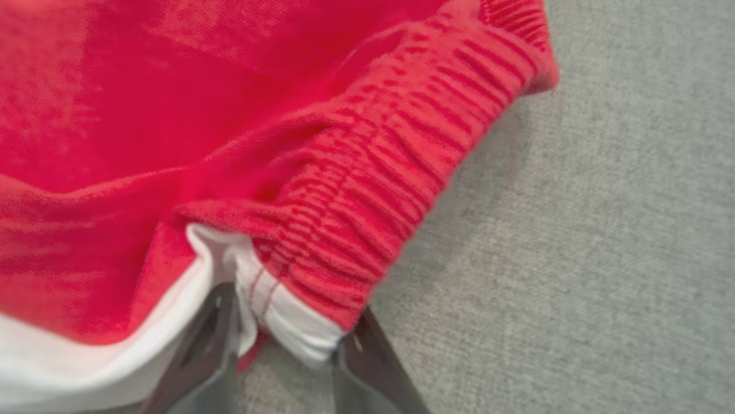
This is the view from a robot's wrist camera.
Operator: Would you say the spot at pixel (x=382, y=412) is behind the spot at pixel (x=268, y=356), depth-wise, from the camera's view?
Options: Yes | No
Robot: No
Operator: What's the camera depth reading for the spot at pixel (x=710, y=269)?
Options: 114.0 centimeters | 12.1 centimeters | 54.0 centimeters | 25.6 centimeters
Robot: 12.1 centimeters
Operator: What distance separates the spot at pixel (x=408, y=256) from the camera?
Options: 11.4 centimeters | 18.6 centimeters
Robot: 11.4 centimeters
Operator: depth of the spot at pixel (x=701, y=40)
Options: 79.9 centimeters | 17.6 centimeters | 37.5 centimeters | 8.3 centimeters
Robot: 17.6 centimeters
Operator: Depth to the spot at pixel (x=432, y=330), please.
Options: 5.0 centimeters | 10.4 centimeters
Robot: 10.4 centimeters
Operator: If I'm looking through this camera, how far away is the spot at pixel (x=372, y=318)?
Options: 8.5 centimeters | 1.8 centimeters | 3.0 centimeters | 5.0 centimeters
Robot: 8.5 centimeters
